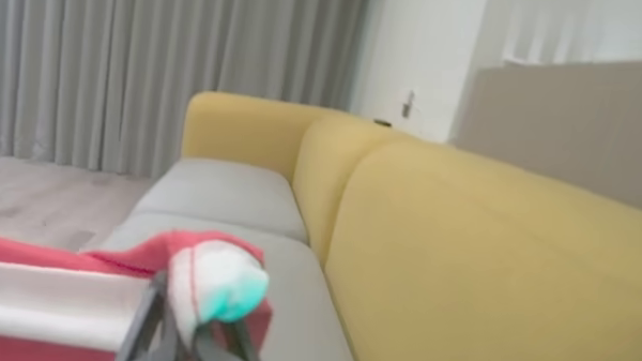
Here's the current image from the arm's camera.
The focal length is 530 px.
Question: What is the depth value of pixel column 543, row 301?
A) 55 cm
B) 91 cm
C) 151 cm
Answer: A) 55 cm

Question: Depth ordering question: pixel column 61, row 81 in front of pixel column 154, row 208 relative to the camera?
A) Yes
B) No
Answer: B) No

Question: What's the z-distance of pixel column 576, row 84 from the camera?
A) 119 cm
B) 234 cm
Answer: A) 119 cm

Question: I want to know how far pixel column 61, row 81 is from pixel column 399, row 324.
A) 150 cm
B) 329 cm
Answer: B) 329 cm

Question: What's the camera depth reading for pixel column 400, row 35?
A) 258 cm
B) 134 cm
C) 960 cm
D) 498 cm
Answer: A) 258 cm

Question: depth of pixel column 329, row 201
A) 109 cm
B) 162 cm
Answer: B) 162 cm

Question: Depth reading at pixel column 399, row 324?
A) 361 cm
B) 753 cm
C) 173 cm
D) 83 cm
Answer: D) 83 cm

